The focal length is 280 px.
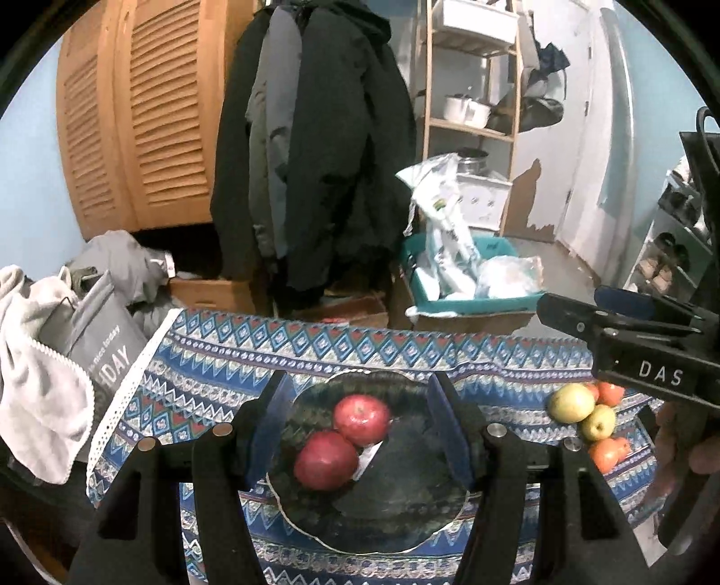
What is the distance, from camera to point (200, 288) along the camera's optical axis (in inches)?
31.49

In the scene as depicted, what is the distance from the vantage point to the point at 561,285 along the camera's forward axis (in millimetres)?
1249

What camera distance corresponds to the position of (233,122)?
45.1cm

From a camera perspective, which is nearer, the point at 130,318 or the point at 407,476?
the point at 407,476

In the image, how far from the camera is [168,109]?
43.4 cm

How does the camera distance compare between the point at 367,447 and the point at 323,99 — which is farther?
the point at 323,99

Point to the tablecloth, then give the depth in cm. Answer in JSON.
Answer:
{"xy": [216, 360], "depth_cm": 40.8}

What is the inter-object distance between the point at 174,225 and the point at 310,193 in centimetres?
47.6

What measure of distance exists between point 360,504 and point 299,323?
301 mm

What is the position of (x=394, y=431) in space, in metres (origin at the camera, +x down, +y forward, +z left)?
(0.171, 0.340, -0.049)

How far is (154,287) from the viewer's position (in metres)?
0.653

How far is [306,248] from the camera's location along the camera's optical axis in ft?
1.864

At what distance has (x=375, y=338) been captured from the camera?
1.463 ft

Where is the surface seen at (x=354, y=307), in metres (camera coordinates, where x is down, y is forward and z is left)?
(0.012, 0.857, 0.010)

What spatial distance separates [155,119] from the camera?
44.4 centimetres

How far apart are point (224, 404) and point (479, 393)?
370 mm

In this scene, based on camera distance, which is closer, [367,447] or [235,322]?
[367,447]

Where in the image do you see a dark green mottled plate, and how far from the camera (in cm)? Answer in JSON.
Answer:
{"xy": [404, 509], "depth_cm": 25.8}

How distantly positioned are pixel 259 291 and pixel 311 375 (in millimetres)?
534
